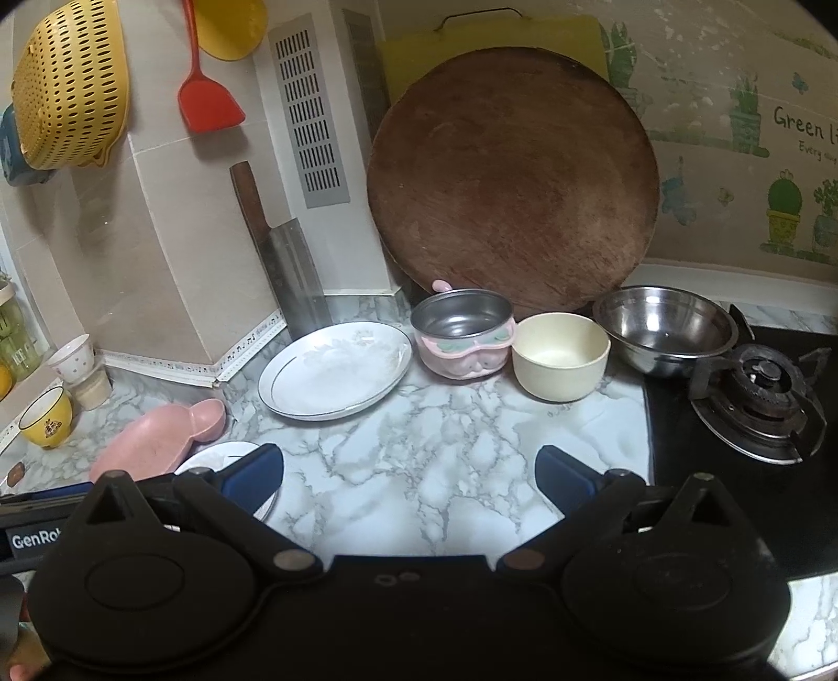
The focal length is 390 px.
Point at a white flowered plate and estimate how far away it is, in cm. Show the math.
Location: (339, 370)
Edges: (259, 393), (412, 350)
Apparent size = sqrt((412 - 259)**2 + (393 - 350)**2) = 159 px
Actual size ~ 20.9 cm
Depth = focal length * actual size / apparent size = 390 * 20.9 / 159 = 51.3 cm
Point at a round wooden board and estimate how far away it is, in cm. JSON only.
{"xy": [513, 171], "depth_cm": 42.8}
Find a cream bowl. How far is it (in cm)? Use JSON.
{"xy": [560, 351], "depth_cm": 46.6}
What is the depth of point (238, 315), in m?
0.50
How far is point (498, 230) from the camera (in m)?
0.48
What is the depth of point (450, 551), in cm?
28.9
